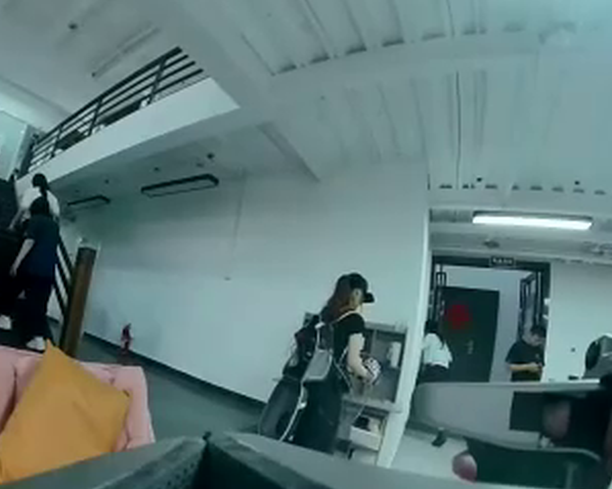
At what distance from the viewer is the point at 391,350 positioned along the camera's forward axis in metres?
2.575

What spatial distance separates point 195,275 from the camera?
3.580 meters

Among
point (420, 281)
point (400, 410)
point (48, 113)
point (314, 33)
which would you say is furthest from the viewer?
point (48, 113)

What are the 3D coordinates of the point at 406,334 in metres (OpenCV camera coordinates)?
(0.847, 0.715, 2.588)

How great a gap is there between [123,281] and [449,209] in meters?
4.520

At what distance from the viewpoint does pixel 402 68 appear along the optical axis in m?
1.885

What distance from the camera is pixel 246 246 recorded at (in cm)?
345.1

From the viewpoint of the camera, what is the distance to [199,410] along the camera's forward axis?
2449 millimetres

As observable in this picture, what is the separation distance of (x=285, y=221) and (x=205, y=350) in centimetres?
169.2

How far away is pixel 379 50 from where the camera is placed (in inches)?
76.26

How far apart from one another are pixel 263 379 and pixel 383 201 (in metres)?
2.085

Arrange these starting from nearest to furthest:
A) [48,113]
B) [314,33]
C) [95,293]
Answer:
[314,33]
[95,293]
[48,113]

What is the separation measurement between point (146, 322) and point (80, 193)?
8.627ft

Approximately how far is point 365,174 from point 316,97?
116.8 centimetres

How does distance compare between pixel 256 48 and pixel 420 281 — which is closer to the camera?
pixel 256 48

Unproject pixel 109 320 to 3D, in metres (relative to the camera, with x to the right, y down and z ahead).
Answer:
(-2.872, 1.115, 3.877)

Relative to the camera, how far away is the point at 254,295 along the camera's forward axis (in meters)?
3.235

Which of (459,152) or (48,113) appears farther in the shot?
(48,113)

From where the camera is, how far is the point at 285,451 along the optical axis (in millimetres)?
87

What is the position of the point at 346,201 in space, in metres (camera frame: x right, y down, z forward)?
(0.409, -0.425, 3.215)

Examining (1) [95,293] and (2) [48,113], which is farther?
(2) [48,113]

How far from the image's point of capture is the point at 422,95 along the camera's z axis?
2.333 metres

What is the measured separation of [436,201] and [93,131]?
4.427m
